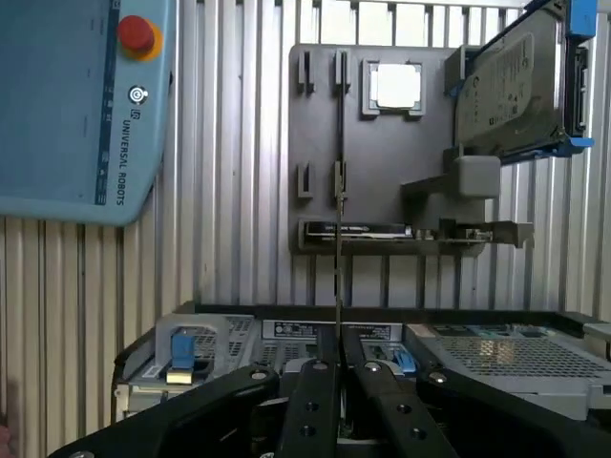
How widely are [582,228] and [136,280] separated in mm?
487

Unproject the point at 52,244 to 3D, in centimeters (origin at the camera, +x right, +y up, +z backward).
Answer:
(-26.1, -1.2, -38.4)

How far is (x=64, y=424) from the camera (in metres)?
0.393

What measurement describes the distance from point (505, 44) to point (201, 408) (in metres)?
0.345

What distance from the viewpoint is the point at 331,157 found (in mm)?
387

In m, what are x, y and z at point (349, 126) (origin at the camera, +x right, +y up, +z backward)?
(0.047, 0.110, -0.387)

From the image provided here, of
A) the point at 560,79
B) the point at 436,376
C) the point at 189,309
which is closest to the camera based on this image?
the point at 436,376

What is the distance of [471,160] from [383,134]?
0.148 metres

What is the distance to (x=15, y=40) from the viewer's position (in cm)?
34.5

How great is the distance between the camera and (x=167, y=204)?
38.8 cm

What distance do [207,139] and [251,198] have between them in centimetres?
7.6

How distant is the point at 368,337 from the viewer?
385 millimetres

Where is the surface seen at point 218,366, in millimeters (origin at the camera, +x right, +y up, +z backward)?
(-59, -90, -254)

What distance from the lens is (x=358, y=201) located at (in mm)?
389

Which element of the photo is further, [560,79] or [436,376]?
[560,79]

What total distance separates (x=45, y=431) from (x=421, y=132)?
19.86 inches

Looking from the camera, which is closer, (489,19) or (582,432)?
(582,432)

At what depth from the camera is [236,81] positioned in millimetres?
392

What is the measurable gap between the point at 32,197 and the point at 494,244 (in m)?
0.467

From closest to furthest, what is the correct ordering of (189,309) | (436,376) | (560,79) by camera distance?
(436,376) < (560,79) < (189,309)

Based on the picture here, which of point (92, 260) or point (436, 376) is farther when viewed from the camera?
point (92, 260)

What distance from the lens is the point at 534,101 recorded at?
26.7 cm

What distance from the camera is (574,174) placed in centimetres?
41.0
